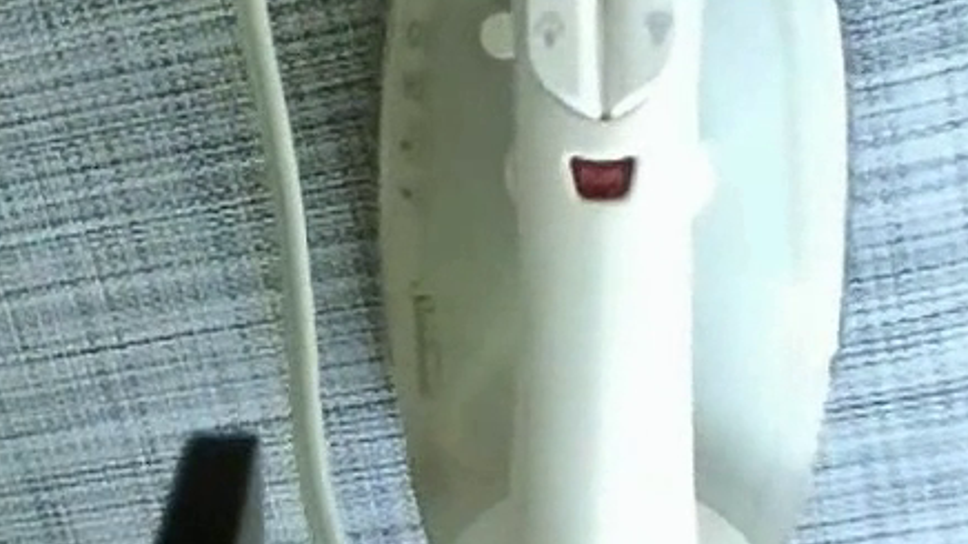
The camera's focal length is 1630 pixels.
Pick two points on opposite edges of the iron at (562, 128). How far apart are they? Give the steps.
Physical span ≈ 10.9 cm
Endpoints: (380, 128), (849, 128)
Span in pixels = 849 - 380 = 469 px
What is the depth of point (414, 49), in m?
0.379
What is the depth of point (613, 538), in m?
0.308
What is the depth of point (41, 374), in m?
0.466
